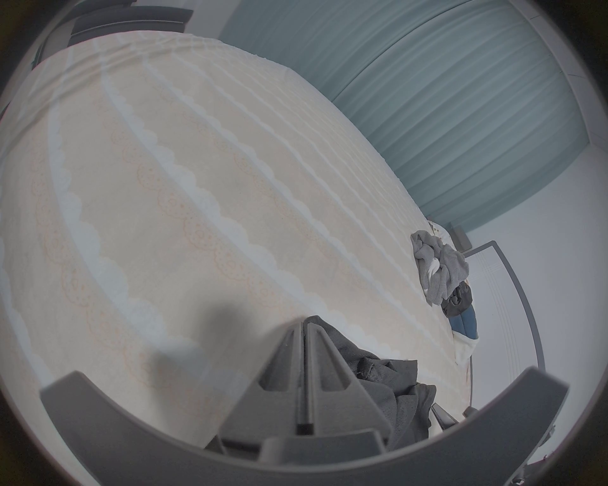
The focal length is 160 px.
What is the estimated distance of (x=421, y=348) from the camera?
0.218 metres

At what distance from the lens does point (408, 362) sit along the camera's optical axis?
0.502ft

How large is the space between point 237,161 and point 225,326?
5.47 inches

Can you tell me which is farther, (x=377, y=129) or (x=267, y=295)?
(x=377, y=129)

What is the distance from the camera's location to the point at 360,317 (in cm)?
15.4

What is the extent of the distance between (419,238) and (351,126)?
0.701m

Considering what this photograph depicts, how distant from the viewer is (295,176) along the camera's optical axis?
0.616ft

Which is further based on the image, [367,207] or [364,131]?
[364,131]

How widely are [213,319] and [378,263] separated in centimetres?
21.7

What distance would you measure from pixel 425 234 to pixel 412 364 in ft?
1.271

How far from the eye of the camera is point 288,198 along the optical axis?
0.163 m

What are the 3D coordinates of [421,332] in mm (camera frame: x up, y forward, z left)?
(-165, 239, -219)

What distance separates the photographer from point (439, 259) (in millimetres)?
383

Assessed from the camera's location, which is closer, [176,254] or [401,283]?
[176,254]

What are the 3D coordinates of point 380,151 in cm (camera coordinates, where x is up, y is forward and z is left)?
(77.0, 118.3, -63.9)

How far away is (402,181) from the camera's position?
1.243 m

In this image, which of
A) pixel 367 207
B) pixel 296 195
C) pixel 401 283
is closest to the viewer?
pixel 296 195

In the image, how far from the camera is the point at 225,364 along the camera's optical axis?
7.3 centimetres

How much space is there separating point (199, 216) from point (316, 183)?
15.3cm

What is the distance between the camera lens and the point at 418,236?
419mm

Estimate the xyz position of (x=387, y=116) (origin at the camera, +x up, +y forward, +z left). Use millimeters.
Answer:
(989, 997, -654)

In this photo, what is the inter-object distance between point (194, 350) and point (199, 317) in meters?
0.018

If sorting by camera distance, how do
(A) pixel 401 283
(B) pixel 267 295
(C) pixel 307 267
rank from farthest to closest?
(A) pixel 401 283
(C) pixel 307 267
(B) pixel 267 295
